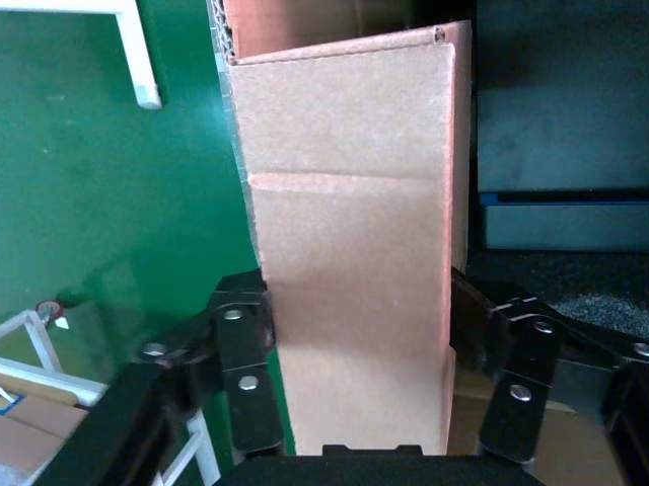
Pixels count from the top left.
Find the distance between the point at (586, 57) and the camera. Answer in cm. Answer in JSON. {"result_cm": 32}
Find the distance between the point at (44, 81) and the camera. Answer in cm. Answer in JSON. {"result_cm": 123}
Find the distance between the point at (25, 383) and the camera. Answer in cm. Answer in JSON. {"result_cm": 121}
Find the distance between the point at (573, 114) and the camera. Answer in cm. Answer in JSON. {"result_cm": 34}
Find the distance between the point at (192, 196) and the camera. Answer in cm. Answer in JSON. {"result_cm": 125}
